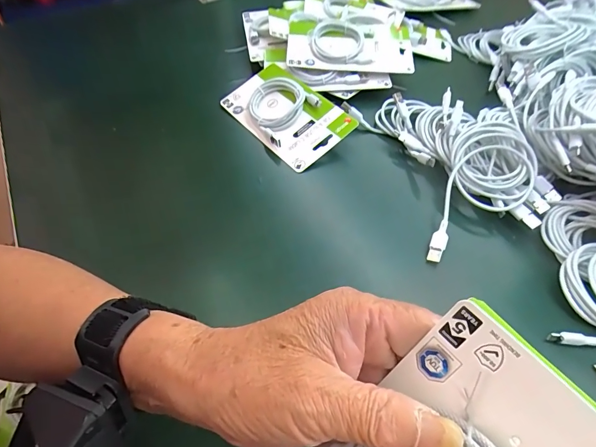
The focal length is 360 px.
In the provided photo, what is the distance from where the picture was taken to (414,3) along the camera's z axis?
0.60 meters

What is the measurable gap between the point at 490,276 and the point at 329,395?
0.30 m

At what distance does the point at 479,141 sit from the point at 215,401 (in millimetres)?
357

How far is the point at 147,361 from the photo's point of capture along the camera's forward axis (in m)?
0.19

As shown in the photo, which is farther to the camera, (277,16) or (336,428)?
(277,16)

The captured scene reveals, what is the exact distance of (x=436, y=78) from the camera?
20.87 inches

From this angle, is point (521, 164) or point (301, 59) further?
point (301, 59)

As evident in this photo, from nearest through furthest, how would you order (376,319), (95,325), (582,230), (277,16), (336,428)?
(336,428), (376,319), (95,325), (582,230), (277,16)

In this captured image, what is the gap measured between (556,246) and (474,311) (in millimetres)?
258

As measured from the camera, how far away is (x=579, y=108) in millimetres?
341

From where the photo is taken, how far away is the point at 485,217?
38.8cm

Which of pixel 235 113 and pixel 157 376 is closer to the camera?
pixel 157 376

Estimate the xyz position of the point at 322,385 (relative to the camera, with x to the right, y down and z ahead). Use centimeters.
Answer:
(1.0, 6.7, 15.0)

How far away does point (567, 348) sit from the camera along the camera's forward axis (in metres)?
0.30

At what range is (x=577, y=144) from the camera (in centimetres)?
33.4

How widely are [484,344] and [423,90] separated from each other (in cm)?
45.4

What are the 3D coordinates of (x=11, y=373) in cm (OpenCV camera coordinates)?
(-20.1, 10.5, 25.5)

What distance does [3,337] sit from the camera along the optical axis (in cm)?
23.3

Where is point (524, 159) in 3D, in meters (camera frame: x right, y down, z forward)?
(0.226, -0.064, 0.365)

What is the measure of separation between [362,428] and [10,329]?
0.23 m

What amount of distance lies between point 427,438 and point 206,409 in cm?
9.4

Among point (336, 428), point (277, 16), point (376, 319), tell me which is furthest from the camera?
point (277, 16)

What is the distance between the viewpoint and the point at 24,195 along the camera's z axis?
0.46 m
